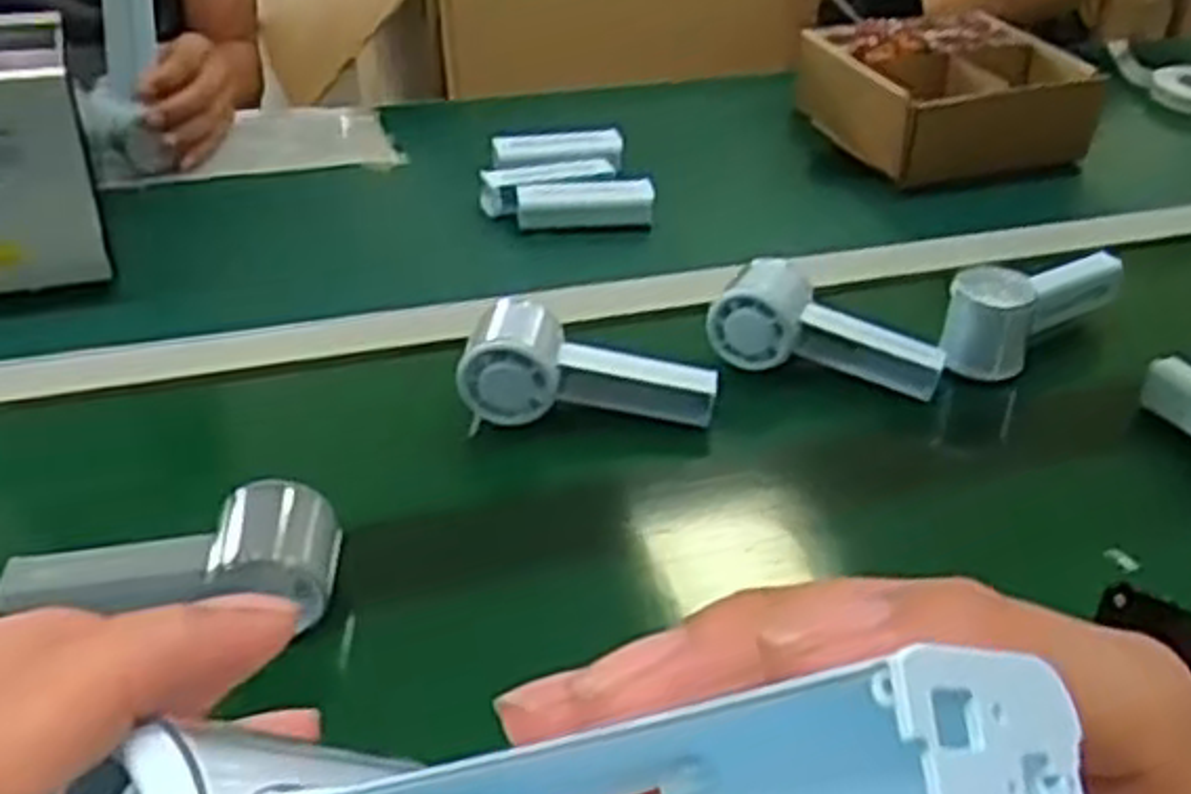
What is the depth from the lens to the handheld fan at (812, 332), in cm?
82.9
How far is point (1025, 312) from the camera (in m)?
0.859
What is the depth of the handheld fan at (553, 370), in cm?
79.4
